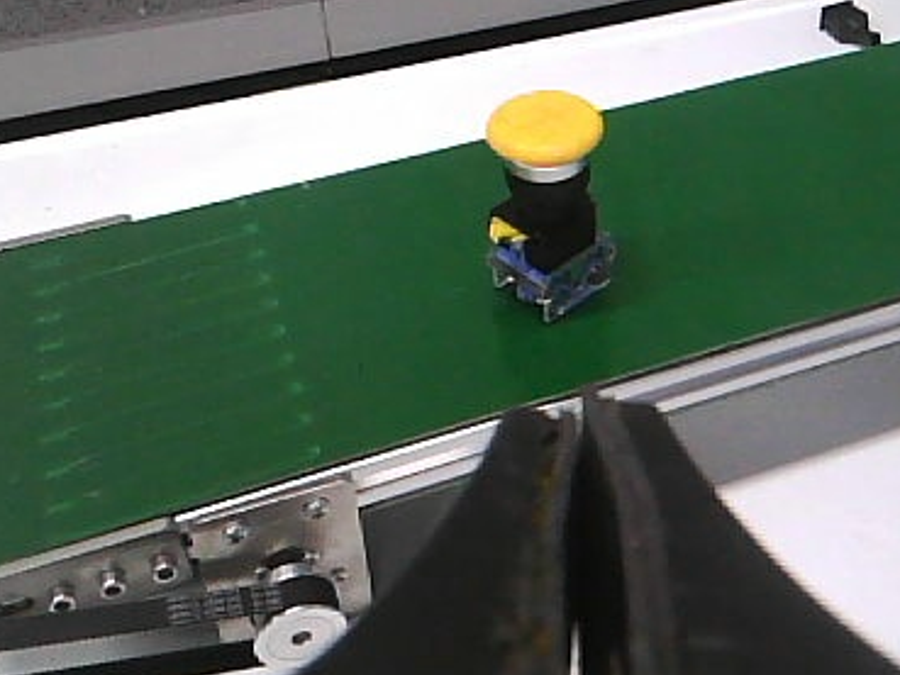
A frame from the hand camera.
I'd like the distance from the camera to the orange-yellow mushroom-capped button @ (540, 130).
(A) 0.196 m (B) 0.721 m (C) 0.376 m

C

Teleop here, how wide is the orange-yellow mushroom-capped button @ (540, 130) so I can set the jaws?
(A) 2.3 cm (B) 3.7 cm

B

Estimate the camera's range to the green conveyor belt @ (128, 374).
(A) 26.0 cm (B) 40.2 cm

B

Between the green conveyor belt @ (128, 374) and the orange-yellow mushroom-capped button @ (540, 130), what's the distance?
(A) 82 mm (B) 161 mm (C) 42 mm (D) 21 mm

B

